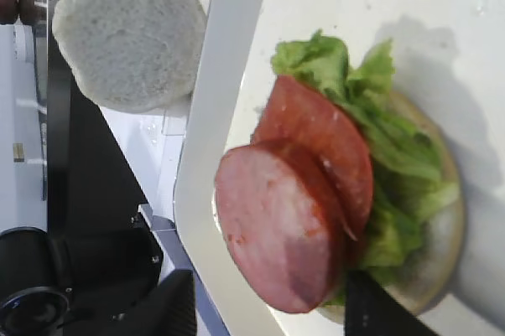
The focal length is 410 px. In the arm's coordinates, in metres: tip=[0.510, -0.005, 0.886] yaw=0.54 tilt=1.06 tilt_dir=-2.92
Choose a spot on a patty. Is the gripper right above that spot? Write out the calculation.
Patty: at (282, 222)
Spot straight below the gripper: (310, 292)
Gap right in the image ≈ -0.008 m
Gap up in the image ≈ 0.021 m
Image right, in the arm's axes = (cos(yaw), sin(yaw)) = (cos(0.54), sin(0.54)) = (0.858, 0.514)
Image up, in the arm's axes = (-sin(yaw), cos(yaw)) = (-0.514, 0.858)
Move = gap right × image right + gap up × image up = -0.008 × (0.858, 0.514) + 0.021 × (-0.514, 0.858) = (-0.018, 0.014) m
Target = tip + move = (0.510, -0.005) + (-0.018, 0.014) = (0.492, 0.009) m
Length of the move = √((-0.018)² + 0.014²) = 0.023 m
Lined up (within 0.02 m)? 0.023 ≥ 0.02, so no
